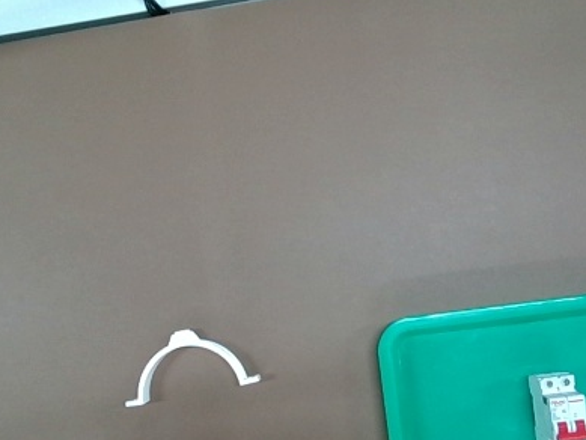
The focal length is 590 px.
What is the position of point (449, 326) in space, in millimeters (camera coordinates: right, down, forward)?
(170, 115, 615)

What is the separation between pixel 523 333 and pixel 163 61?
0.512 metres

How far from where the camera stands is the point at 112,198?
688 millimetres

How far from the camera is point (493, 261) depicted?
63.2cm

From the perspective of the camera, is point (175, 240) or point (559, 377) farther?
point (175, 240)

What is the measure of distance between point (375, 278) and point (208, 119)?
0.262m

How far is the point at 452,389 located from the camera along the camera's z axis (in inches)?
24.39

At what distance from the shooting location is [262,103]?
0.682 m

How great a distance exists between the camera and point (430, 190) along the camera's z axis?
65.0cm

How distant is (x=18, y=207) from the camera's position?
2.295 ft

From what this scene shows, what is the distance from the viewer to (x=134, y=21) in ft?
2.329

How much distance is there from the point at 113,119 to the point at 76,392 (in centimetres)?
31.7

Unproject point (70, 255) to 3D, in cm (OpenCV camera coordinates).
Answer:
(-25.6, 4.2, 68.6)

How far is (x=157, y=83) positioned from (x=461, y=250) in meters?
0.396

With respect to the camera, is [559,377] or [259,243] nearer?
[559,377]

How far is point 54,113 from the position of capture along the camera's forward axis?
2.323 feet

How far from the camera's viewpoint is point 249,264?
0.662m

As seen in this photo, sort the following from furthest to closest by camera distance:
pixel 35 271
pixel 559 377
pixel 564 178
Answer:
1. pixel 35 271
2. pixel 564 178
3. pixel 559 377

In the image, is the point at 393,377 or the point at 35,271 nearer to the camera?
the point at 393,377

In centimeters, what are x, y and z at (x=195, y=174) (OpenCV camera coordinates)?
(-11.1, -5.1, 68.1)

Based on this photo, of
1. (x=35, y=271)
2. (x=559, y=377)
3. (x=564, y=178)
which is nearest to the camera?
(x=559, y=377)

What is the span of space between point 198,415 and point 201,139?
313 millimetres

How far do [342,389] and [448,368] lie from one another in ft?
0.391
